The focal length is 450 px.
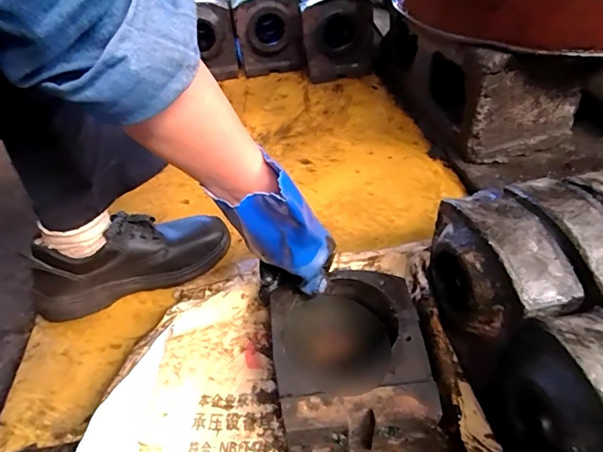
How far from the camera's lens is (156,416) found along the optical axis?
48.3 centimetres

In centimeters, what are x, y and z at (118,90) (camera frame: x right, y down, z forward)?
(-12.3, -9.1, 30.4)

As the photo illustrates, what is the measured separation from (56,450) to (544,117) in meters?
0.816

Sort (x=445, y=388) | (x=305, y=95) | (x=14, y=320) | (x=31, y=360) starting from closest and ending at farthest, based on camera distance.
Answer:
1. (x=445, y=388)
2. (x=31, y=360)
3. (x=14, y=320)
4. (x=305, y=95)

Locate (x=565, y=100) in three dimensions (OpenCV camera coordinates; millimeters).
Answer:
(422, -200, 712)

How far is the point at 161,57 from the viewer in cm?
30.4

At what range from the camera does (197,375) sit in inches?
20.39

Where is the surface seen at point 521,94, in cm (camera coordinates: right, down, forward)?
(34.2, -20.5, 69.1)

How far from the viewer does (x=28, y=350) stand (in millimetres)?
584

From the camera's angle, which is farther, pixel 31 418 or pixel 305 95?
pixel 305 95

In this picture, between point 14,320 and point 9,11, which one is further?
point 14,320

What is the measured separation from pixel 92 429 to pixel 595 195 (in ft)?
1.855

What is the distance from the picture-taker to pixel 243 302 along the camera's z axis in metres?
0.581

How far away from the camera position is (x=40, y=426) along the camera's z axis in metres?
0.497

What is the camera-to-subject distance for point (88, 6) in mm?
268

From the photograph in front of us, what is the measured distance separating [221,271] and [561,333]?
44.4 cm

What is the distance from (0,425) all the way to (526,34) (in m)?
0.799

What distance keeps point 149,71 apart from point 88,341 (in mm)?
418

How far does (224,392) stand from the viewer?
1.669 feet

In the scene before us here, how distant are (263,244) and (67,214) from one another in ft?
0.826

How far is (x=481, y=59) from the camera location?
25.62 inches

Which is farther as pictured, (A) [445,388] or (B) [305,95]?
(B) [305,95]

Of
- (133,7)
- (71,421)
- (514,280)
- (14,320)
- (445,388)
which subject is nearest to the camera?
(133,7)
